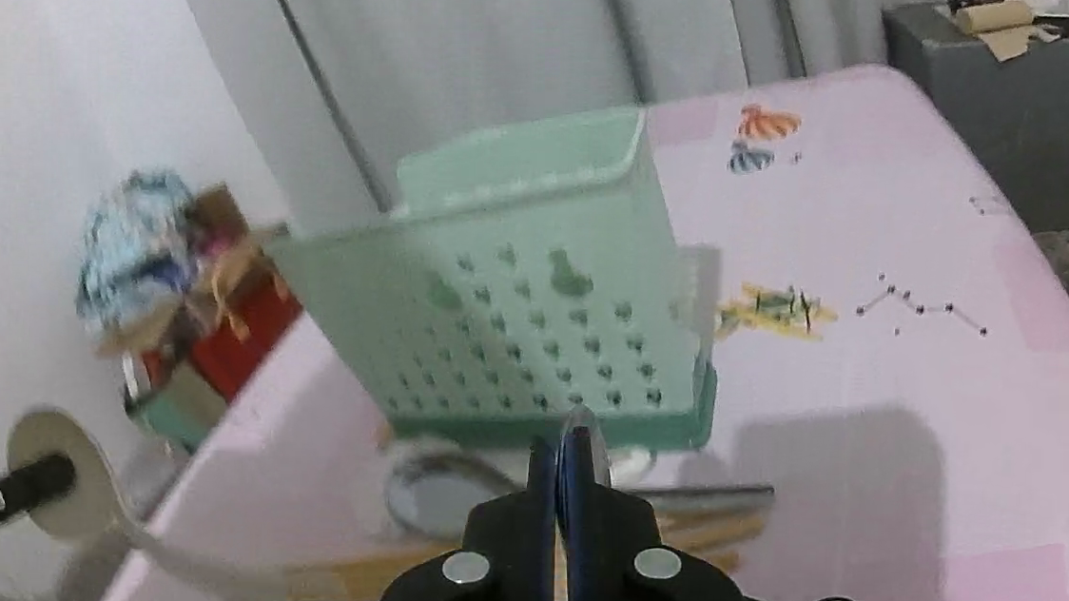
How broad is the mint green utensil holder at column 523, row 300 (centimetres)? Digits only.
15.6

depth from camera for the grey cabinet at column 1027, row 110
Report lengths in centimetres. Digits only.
72.3

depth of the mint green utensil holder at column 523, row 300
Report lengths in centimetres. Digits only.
23.0

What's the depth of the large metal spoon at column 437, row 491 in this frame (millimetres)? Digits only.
260

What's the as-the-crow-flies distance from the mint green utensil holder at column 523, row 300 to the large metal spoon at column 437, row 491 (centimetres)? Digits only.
10.2

